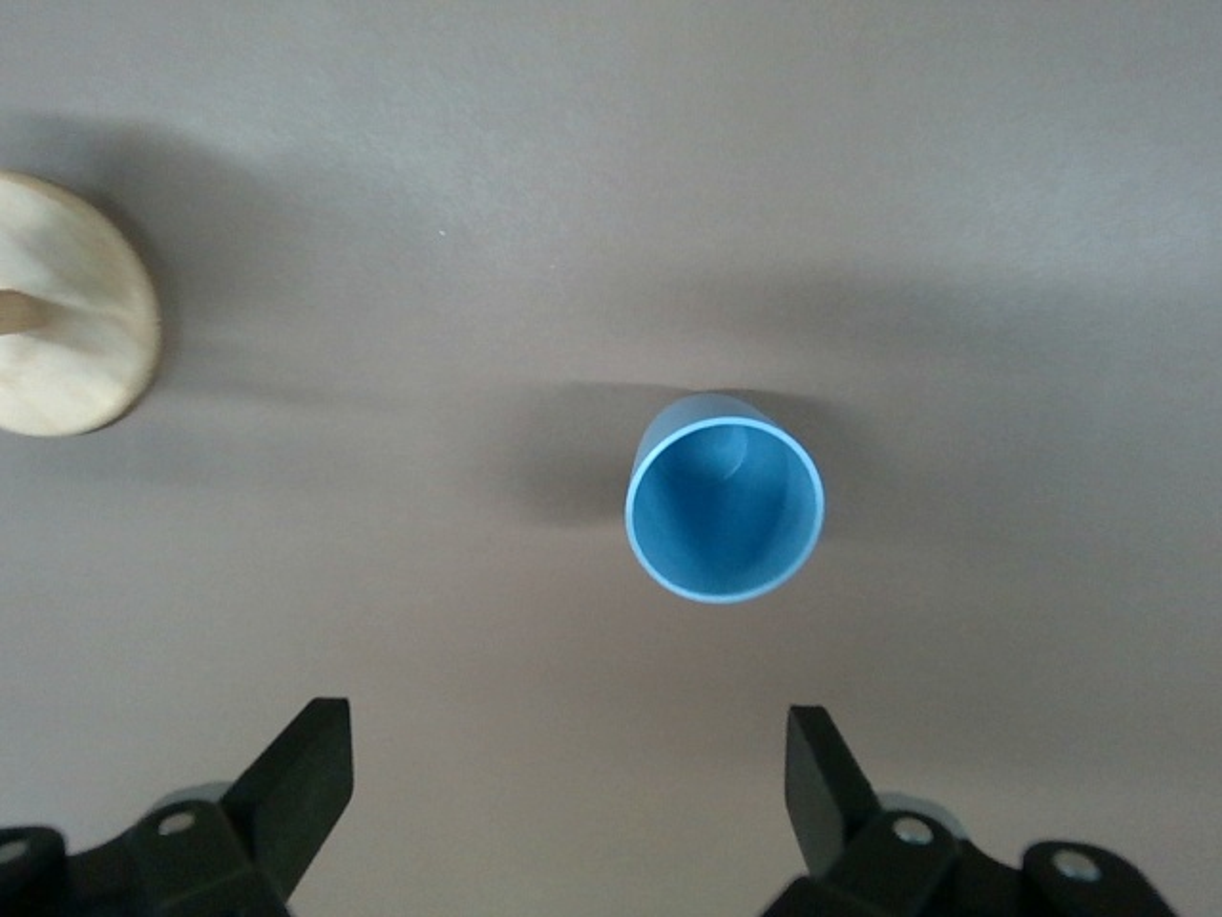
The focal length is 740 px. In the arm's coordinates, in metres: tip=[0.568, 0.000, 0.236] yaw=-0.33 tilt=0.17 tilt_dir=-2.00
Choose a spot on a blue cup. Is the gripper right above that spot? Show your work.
Blue cup: pixel (722, 514)
Where the gripper would land: (603, 472)
Offset right in the image ≈ 0.059 m
Offset up in the image ≈ -0.014 m
Image right, in the arm's axes = (cos(yaw), sin(yaw)) = (cos(-0.33), sin(-0.33)) = (0.946, -0.324)
Image up, in the arm's axes = (-sin(yaw), cos(yaw)) = (0.324, 0.946)
Move = offset right × image right + offset up × image up = 0.059 × (0.946, -0.324) + (-0.014) × (0.324, 0.946) = (0.051, -0.032) m
Target = tip + move = (0.568, 0.000) + (0.051, -0.032) = (0.619, -0.032) m
Length of the move = √(0.051² + (-0.032)²) = 0.060 m
Lined up (within 0.02 m)? 0.060 ≥ 0.02, so no
